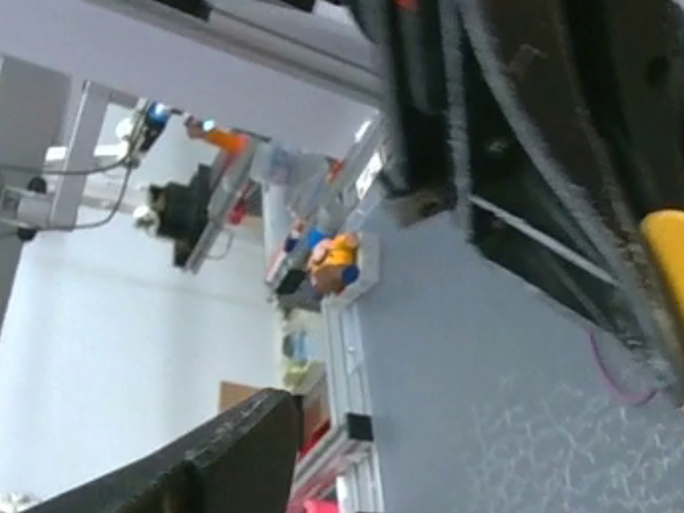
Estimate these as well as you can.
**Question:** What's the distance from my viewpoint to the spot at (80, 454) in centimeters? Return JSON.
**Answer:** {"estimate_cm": 269.7}

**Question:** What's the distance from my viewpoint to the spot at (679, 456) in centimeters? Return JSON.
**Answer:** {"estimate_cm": 49.8}

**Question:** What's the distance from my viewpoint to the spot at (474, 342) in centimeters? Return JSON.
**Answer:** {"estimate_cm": 74.4}

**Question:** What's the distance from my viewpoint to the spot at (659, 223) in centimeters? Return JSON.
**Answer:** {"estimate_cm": 19.7}

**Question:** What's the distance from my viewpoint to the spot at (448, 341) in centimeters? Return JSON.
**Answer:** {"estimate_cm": 78.3}

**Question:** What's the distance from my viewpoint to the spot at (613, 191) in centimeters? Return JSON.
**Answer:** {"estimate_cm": 20.1}

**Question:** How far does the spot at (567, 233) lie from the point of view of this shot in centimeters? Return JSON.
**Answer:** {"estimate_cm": 21.8}

